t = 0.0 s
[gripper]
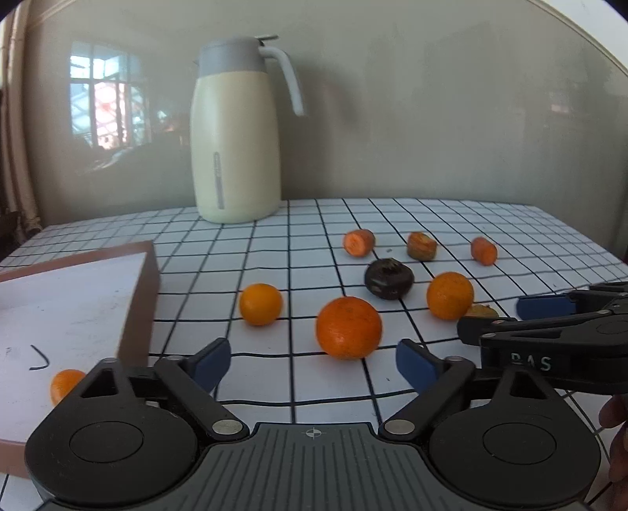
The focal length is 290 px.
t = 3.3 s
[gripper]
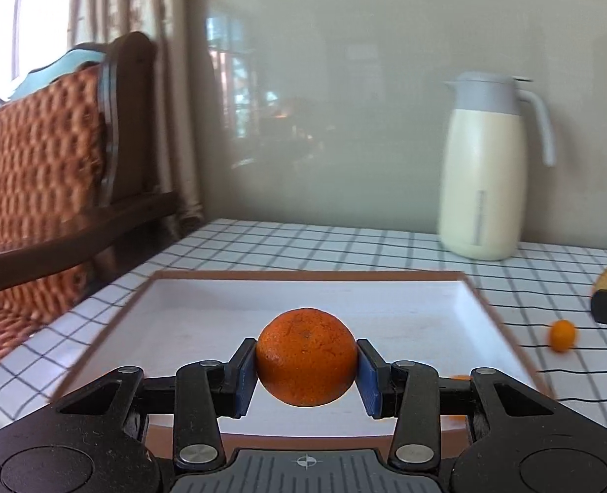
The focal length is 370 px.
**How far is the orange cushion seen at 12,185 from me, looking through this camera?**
66.8 cm

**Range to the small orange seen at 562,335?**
28.0 cm

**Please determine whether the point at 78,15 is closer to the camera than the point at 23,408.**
No

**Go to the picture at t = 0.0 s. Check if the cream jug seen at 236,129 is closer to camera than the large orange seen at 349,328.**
No

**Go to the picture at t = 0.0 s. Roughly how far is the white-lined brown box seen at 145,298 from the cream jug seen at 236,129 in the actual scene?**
25.3 cm

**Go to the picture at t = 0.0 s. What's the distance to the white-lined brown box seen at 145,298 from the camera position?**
20.3 cm

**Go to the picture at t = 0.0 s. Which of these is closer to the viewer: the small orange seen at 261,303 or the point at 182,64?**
The small orange seen at 261,303

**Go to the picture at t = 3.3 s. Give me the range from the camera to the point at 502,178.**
45.6 cm

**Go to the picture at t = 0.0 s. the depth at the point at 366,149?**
50.2 cm

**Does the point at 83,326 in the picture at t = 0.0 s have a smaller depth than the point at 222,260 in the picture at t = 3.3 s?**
Yes

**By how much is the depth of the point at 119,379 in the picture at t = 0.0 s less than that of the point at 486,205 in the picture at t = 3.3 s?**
39.6 cm

